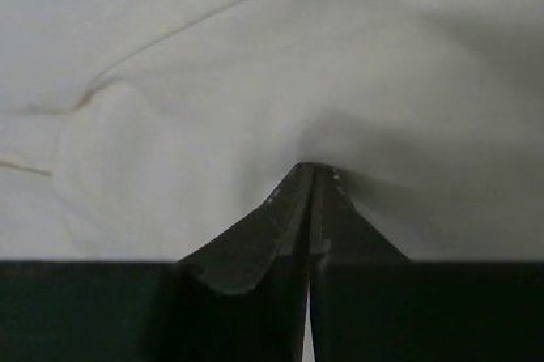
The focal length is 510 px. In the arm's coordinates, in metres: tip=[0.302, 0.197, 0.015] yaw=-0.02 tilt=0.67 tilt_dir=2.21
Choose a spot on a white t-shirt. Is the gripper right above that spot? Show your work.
White t-shirt: pixel (440, 0)
Where the gripper would land: (313, 182)
Error right in the picture ≈ 0.034 m
Error up in the picture ≈ 0.055 m
Picture right, in the arm's axes = (cos(yaw), sin(yaw)) = (cos(-0.02), sin(-0.02)) = (1.000, -0.020)
Picture up, in the arm's axes = (-sin(yaw), cos(yaw)) = (0.020, 1.000)
Move = error right * picture right + error up * picture up = 0.034 * (1.000, -0.020) + 0.055 * (0.020, 1.000) = (0.035, 0.054) m
Target = tip + move = (0.302, 0.197) + (0.035, 0.054) = (0.337, 0.251) m
Length of the move = sqrt(0.035^2 + 0.054^2) = 0.064 m
Lined up (within 0.02 m)? 0.064 >= 0.02, so no
